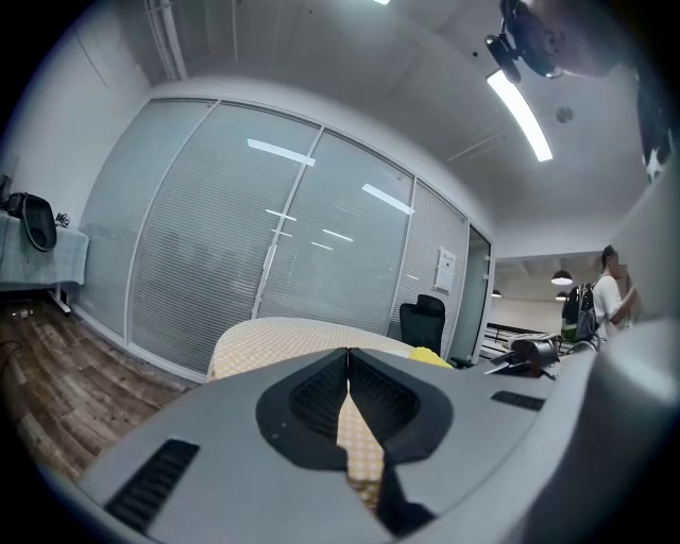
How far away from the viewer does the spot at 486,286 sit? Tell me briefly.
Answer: Roughly 2.16 m from the viewpoint.
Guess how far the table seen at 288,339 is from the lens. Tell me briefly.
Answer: Approximately 0.59 m.
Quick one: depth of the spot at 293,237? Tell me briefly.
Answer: I'd estimate 1.11 m.
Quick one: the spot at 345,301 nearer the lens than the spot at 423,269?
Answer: Yep.
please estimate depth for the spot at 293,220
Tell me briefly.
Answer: It's about 1.11 m away.
